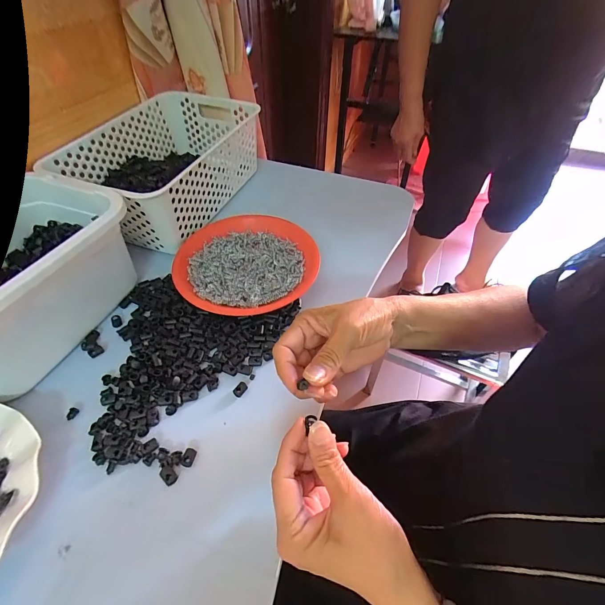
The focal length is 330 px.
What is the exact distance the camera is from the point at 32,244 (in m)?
0.429

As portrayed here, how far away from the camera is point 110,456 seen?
0.299 meters

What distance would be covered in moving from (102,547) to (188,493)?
6.9 centimetres

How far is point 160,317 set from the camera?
1.324 ft

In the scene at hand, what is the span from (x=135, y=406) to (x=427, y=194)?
102.2 centimetres

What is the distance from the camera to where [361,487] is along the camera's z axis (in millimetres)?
225

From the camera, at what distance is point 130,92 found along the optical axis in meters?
0.548

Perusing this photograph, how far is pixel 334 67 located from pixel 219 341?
136.2cm

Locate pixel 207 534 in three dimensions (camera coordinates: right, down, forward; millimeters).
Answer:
(-77, 188, 266)

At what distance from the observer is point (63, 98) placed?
21.33 inches

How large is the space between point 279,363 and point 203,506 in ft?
0.459

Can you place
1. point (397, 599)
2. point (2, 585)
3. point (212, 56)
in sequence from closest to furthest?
point (397, 599)
point (2, 585)
point (212, 56)

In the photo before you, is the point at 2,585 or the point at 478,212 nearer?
the point at 2,585

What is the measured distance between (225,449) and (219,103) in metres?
0.565

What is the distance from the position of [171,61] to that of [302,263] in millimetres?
432

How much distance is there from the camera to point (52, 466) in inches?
11.39

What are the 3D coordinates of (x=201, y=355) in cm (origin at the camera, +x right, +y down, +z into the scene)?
(-11.5, 6.0, 37.3)

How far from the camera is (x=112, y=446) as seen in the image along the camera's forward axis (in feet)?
1.000

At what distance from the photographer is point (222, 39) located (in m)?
0.546

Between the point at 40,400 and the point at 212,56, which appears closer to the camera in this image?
the point at 40,400

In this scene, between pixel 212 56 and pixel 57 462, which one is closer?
pixel 57 462

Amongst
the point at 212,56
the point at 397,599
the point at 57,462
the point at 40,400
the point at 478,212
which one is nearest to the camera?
the point at 397,599

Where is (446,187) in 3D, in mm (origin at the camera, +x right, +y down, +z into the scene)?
(457, -365, 1041)
